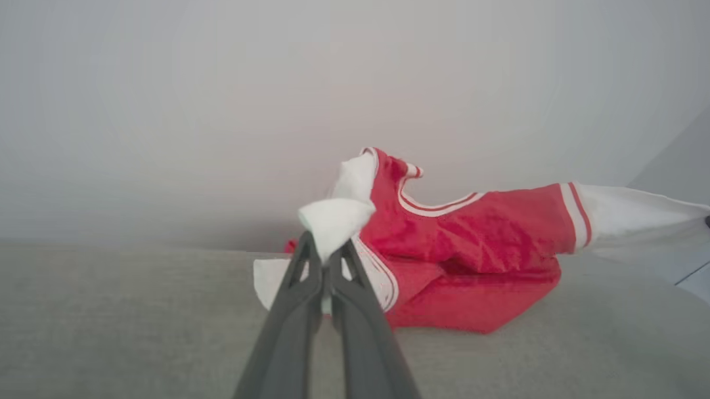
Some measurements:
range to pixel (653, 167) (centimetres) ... 48
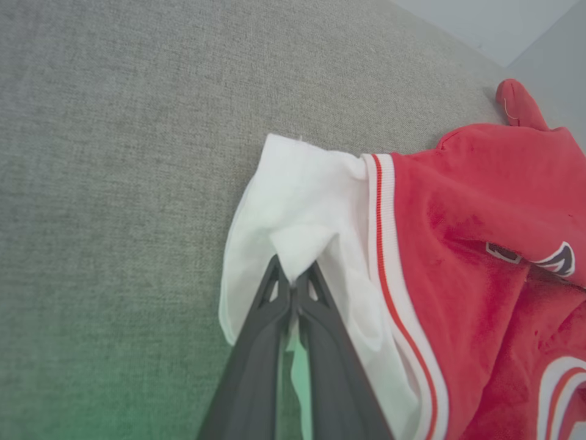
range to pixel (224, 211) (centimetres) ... 11
